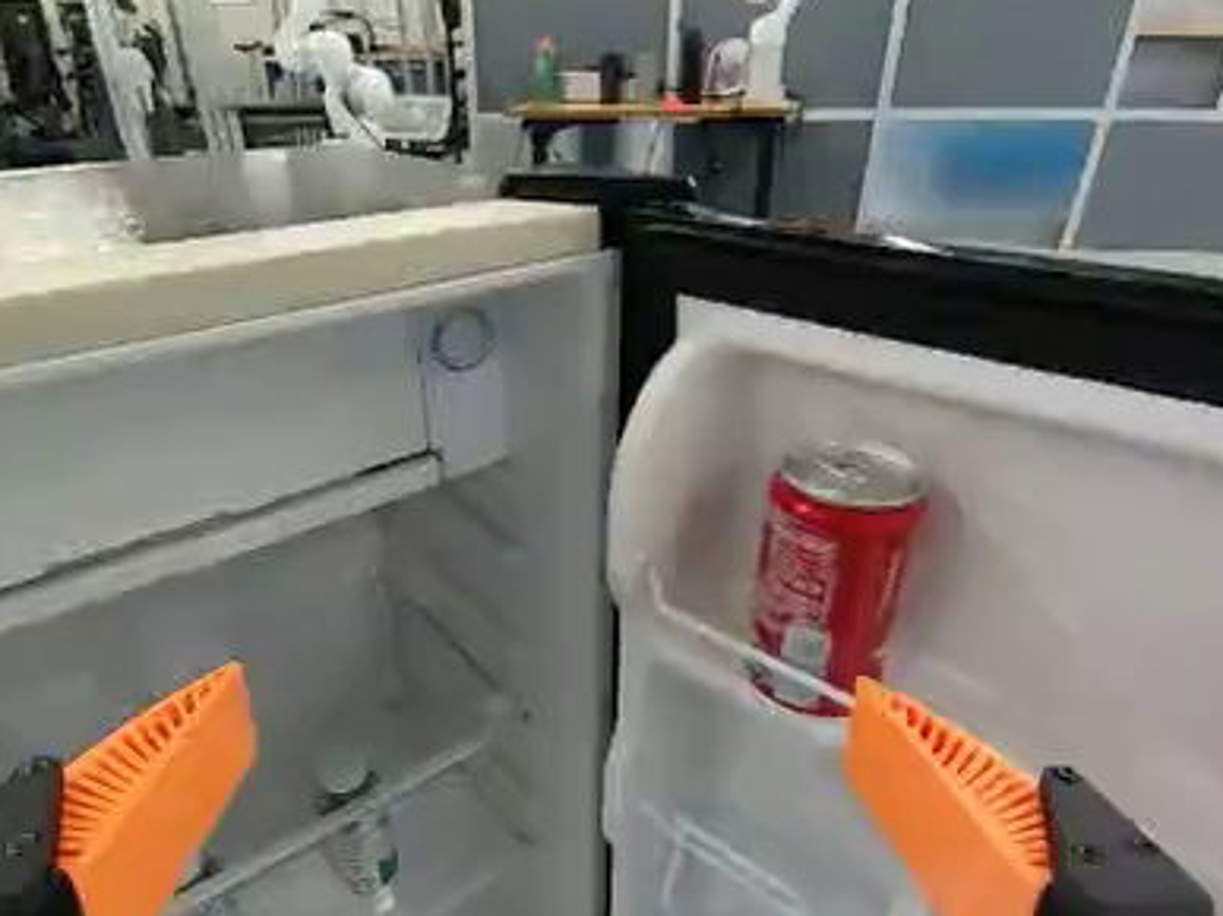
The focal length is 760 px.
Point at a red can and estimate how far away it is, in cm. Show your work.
Position in the image: (835, 548)
Endpoints: (794, 664), (862, 447)
Apparent size = sqrt((862 - 794)^2 + (664 - 447)^2) = 227 px
Physical size ≈ 8.8 cm
Distance = focal length * physical size / apparent size = 760 * 8.8 / 227 = 29.5 cm
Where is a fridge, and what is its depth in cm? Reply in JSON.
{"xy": [58, 330], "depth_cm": 24.6}
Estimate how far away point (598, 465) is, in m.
0.395
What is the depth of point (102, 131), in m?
7.913
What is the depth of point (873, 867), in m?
0.340
